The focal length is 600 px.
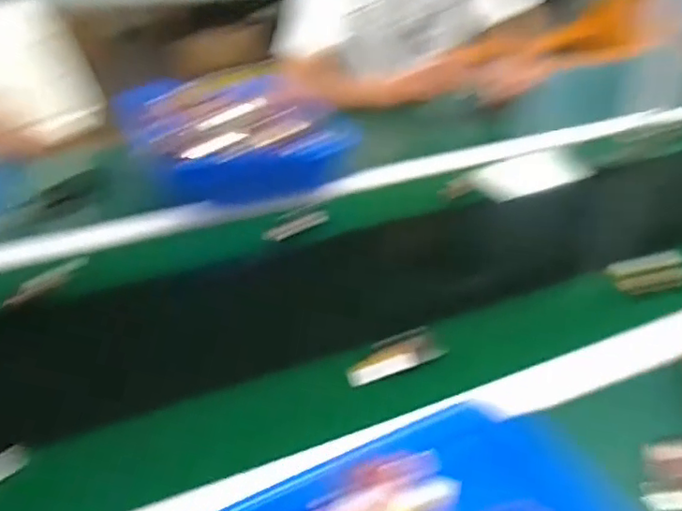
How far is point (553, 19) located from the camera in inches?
49.12

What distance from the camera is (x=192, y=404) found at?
0.576m

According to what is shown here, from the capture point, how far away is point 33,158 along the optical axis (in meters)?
1.024

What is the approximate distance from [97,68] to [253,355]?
1755 millimetres

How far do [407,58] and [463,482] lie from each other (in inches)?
37.55

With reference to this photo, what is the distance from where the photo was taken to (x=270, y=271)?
2.899 feet

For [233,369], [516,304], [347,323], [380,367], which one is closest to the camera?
[380,367]

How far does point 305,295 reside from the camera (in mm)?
948

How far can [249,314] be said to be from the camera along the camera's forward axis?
881 mm

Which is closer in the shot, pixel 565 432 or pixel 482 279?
pixel 565 432

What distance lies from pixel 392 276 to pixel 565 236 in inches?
12.47

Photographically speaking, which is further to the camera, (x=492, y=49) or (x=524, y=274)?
(x=492, y=49)

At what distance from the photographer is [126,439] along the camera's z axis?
539 millimetres

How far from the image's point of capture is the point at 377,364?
576 mm

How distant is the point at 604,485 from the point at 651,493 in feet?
0.111

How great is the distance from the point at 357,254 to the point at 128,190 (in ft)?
1.219

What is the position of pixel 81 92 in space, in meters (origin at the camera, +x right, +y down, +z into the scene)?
(-0.494, -0.311, 1.112)

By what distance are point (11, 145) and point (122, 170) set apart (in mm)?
267

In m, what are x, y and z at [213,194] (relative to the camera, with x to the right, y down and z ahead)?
(-0.175, -0.084, 0.812)

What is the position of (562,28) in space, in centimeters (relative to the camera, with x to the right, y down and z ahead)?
(46.0, -47.2, 123.6)

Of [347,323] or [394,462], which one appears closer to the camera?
[394,462]

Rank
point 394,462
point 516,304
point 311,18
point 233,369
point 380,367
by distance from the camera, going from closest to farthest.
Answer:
point 394,462 < point 380,367 < point 516,304 < point 233,369 < point 311,18

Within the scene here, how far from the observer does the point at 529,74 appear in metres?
1.183
